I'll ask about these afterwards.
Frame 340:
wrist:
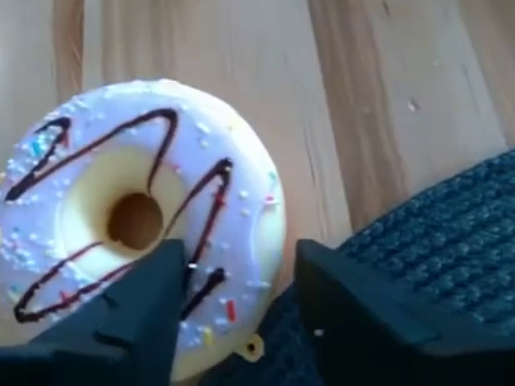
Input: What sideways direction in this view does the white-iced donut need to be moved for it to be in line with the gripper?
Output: right
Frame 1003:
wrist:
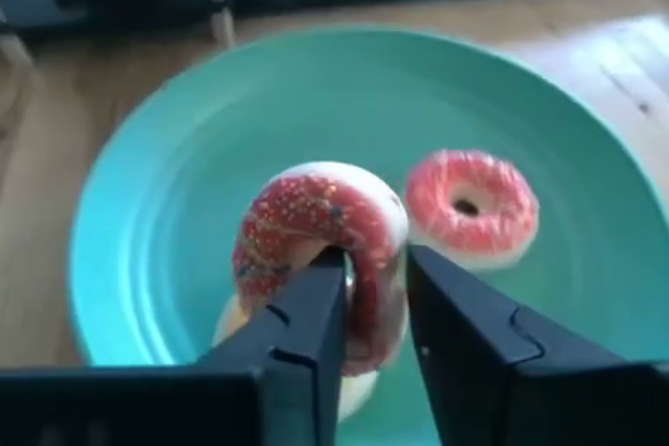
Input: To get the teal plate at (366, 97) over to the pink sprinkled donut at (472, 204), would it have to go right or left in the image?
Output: right
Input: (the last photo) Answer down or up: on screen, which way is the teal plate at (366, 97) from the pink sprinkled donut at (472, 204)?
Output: up
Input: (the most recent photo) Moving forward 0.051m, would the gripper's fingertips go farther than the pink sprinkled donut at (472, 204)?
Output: No.
